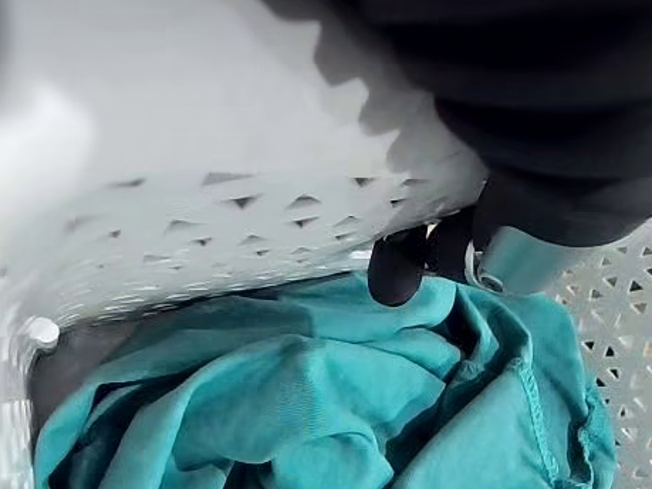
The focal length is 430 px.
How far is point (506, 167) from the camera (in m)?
0.064
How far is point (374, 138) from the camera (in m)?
0.062
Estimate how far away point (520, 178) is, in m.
0.065
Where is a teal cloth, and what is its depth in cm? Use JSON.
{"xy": [318, 435], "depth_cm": 13.3}
